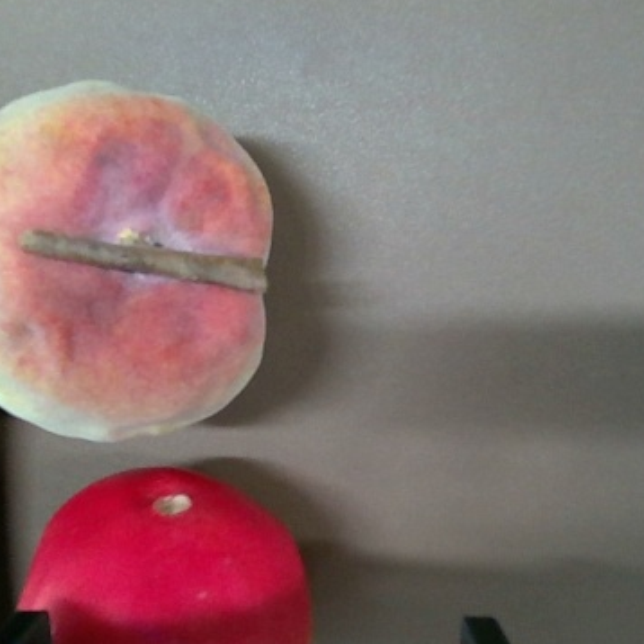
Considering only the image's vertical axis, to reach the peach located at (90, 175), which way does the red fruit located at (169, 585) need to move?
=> up
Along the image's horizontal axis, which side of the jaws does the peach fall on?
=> left
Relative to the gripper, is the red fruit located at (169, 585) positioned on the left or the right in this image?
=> left
